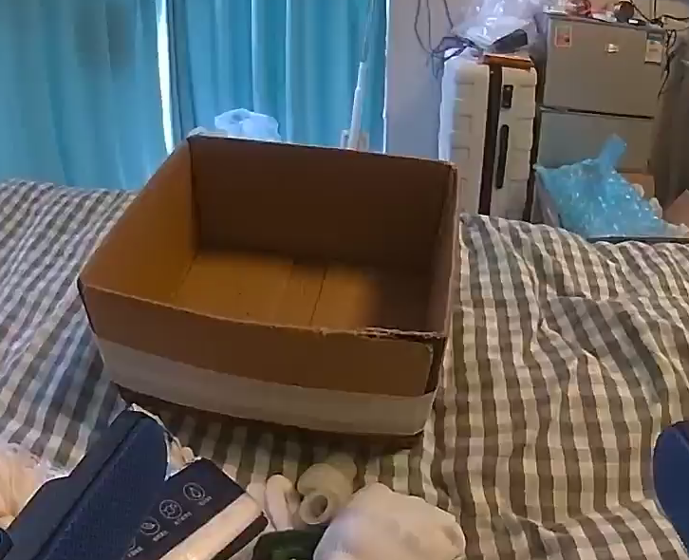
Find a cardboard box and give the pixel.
<272, 363>
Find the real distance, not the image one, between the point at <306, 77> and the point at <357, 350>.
About 203.0 cm.
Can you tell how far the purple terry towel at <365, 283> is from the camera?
I don't see any purple terry towel in this image.
